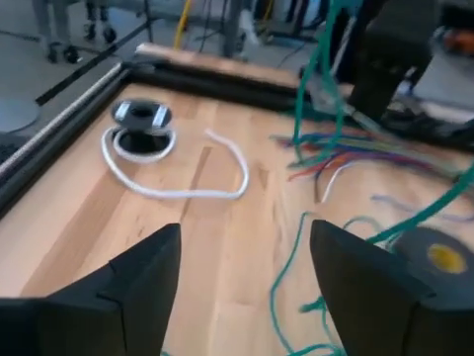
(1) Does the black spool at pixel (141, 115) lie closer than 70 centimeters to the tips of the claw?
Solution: Yes
